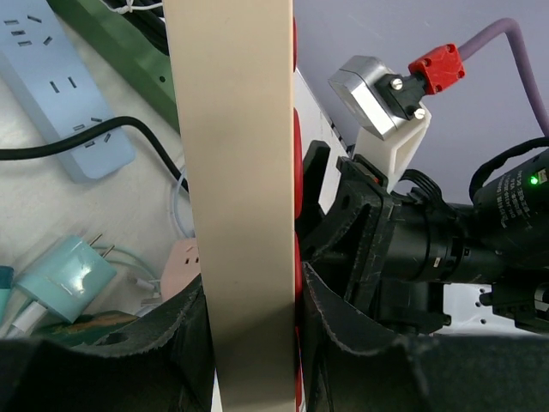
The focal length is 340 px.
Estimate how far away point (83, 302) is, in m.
0.22
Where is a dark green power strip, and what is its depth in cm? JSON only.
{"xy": [117, 40], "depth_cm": 25.6}
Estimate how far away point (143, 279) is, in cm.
28.0
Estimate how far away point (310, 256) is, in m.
0.17
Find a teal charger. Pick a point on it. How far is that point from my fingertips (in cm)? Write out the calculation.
Where the fingertips would meet: pixel (261, 264), depth ≈ 14.8 cm
Teal charger: pixel (69, 275), depth ≈ 21.3 cm
Ahead = object depth − fingertip depth = 21.3 − 14.8 = 6.5 cm
Right of the fingertips ≈ -12.7 cm
Down from the fingertips ≈ 1.8 cm
Total distance = √(ahead² + right² + down²) = √(6.5² + (-12.7)² + 1.8²) = 14.4 cm
